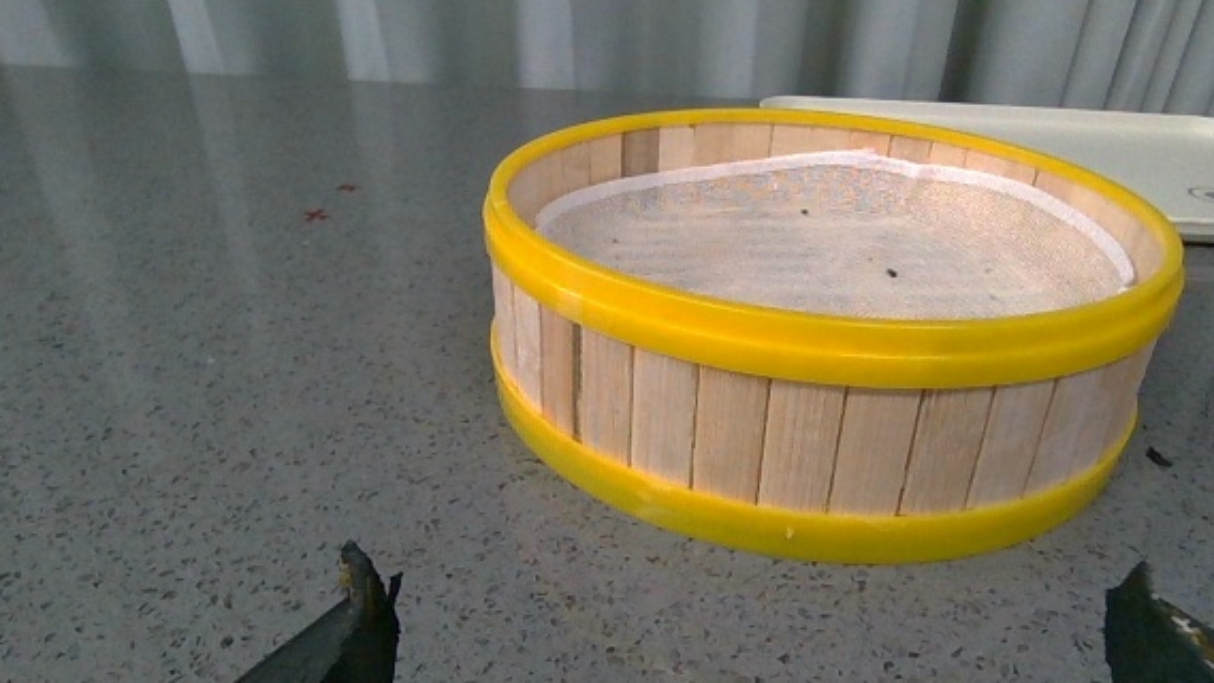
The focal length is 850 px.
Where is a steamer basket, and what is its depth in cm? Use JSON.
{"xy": [741, 423], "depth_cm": 20.8}
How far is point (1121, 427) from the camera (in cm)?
24.3
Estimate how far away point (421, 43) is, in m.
0.707
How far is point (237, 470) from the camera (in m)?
0.245
